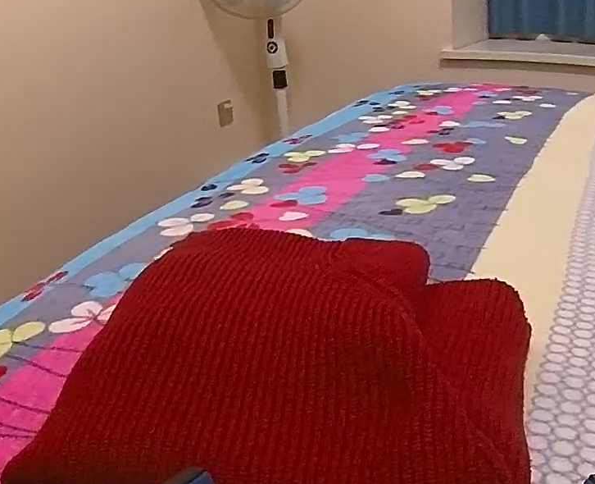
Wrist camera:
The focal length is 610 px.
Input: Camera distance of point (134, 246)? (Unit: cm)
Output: 71.6 cm
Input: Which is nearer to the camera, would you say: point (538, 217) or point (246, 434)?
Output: point (246, 434)
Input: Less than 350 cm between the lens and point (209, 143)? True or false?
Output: true
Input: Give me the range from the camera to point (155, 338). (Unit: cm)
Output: 31.8 cm
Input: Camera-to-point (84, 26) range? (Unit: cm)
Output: 164.7 cm
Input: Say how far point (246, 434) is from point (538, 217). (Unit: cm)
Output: 52.3 cm
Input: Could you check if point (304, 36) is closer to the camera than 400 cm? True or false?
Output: true
